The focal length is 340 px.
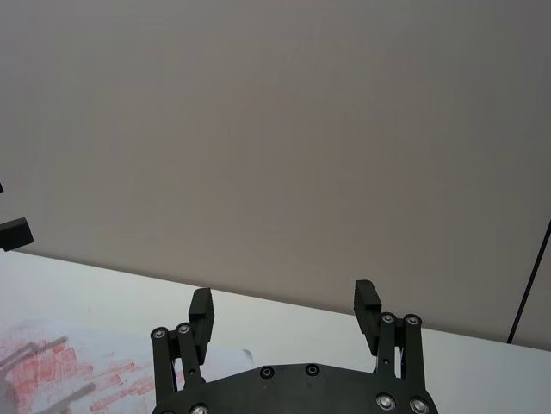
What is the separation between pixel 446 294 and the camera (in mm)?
402

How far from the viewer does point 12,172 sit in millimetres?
477

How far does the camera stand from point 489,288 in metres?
0.386

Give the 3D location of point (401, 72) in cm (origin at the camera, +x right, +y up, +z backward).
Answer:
(11.7, 12.7, -31.7)

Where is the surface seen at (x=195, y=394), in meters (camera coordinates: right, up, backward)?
(-0.023, -0.054, -0.096)

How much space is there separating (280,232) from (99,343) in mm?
238

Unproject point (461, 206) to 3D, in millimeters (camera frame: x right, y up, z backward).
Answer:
(194, 1, -355)

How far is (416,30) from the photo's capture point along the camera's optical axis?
305 millimetres

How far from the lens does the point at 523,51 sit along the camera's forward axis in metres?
0.293

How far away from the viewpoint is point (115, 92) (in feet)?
1.280

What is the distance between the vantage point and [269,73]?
0.344 m

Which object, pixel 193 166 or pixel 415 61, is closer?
pixel 415 61

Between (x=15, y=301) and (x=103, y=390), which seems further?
(x=15, y=301)

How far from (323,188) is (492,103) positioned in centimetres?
18.0

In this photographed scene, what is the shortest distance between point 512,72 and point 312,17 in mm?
187

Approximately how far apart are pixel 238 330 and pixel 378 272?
0.182 m

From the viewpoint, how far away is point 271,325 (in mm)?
410

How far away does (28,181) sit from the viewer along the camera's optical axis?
0.476m

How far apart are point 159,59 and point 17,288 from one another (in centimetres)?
34.9

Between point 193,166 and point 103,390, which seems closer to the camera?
point 103,390

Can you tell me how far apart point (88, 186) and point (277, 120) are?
279 mm
